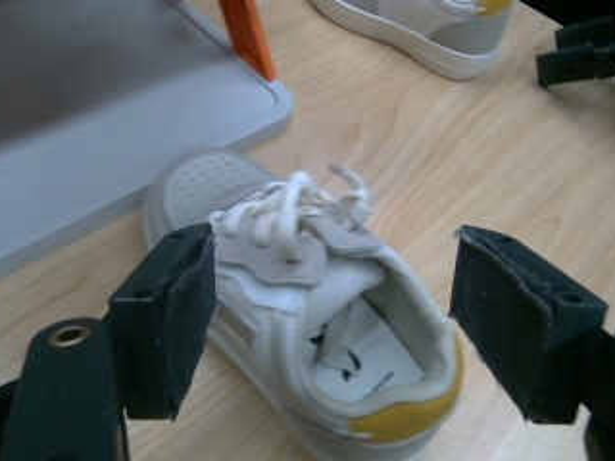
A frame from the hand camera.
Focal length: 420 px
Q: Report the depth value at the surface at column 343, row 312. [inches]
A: 6.5 inches.
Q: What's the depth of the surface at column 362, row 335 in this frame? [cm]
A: 17.0 centimetres.
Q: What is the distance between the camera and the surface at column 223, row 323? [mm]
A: 152 millimetres.
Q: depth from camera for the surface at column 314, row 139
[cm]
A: 26.3 centimetres.
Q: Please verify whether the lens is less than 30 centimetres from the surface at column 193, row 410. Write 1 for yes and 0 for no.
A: 1
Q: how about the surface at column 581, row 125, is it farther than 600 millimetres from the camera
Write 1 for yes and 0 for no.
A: 0
